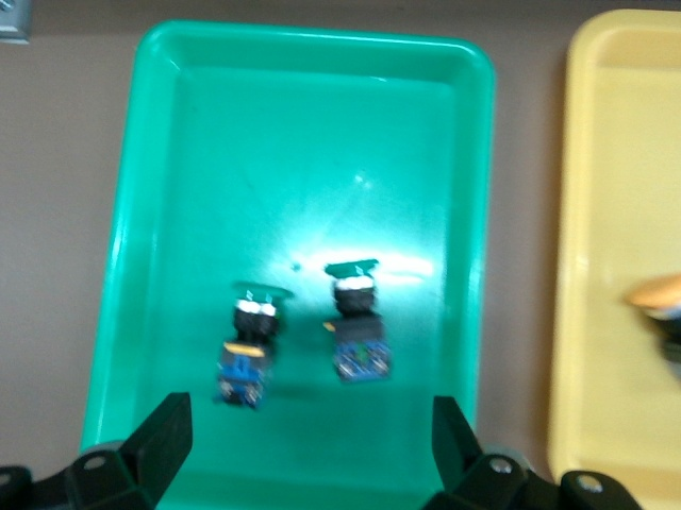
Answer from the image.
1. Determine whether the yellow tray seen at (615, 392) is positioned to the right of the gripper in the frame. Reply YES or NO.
YES.
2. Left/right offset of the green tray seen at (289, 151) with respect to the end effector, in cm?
Left by 2.7 cm.
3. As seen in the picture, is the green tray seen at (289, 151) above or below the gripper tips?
Above.
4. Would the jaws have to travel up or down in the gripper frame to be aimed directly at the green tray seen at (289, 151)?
Up.
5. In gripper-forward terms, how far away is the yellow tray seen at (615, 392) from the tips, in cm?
Around 11.2 cm.
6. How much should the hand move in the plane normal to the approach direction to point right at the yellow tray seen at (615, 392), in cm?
Right by 20.1 cm and down by 4.8 cm.
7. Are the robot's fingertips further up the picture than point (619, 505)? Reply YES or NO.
YES.
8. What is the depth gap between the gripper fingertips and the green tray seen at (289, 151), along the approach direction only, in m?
Around 0.155 m.
